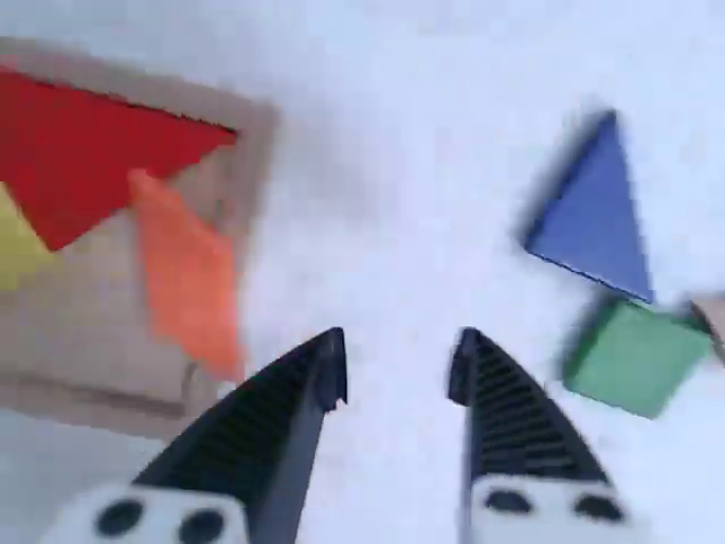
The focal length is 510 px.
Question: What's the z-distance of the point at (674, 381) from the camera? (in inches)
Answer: About 6.7 inches.

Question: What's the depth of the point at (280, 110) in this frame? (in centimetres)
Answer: About 15.5 centimetres.

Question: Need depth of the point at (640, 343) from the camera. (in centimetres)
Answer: About 16.6 centimetres.

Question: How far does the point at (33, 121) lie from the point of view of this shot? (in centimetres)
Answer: About 15.3 centimetres.

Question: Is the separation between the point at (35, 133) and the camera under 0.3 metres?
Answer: Yes.

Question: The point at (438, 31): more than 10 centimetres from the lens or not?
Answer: Yes.

